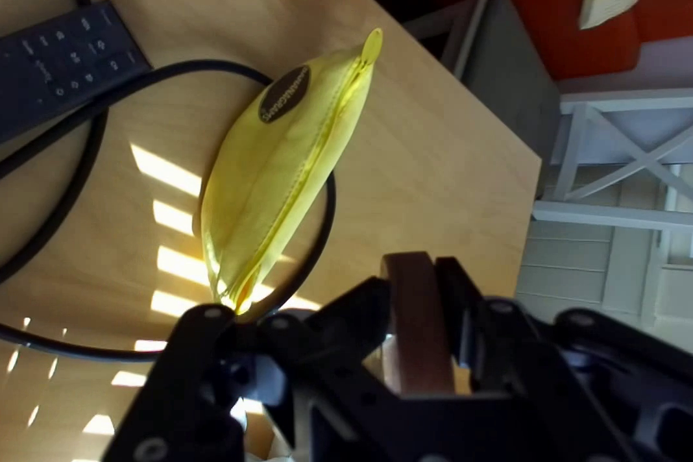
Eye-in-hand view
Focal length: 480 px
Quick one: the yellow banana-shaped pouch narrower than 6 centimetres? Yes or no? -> no
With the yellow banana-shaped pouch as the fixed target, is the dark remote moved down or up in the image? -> down
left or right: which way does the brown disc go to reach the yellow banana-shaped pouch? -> left
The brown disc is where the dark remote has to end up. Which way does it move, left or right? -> right
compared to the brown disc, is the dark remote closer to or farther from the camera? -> farther
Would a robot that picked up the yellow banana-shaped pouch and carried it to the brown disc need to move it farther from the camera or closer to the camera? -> closer
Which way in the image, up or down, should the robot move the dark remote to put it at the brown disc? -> down
